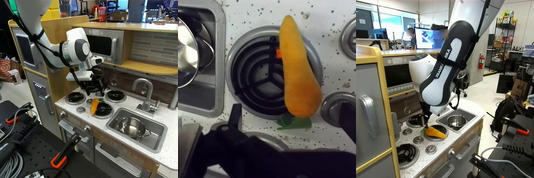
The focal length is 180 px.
**please estimate depth for the carrot plush toy at pixel x=299, y=74**
Approximately 184 millimeters.

**Checking: how far is the spot at pixel x=296, y=66 from my camera right now?**
Approximately 186 millimeters.

**distance camera the spot at pixel x=321, y=27**
Approximately 213 millimeters.

**From where this photo was taken, how far away is the sink at pixel x=220, y=74?**
Approximately 270 millimeters.

**How far is the spot at pixel x=209, y=27 from where the picture was taken?**
Approximately 259 millimeters.

**Please tell me the depth of the spot at pixel x=324, y=69 as seen from the camera.**
Approximately 230 millimeters.

**i need the depth for the spot at pixel x=277, y=70**
Approximately 238 millimeters.

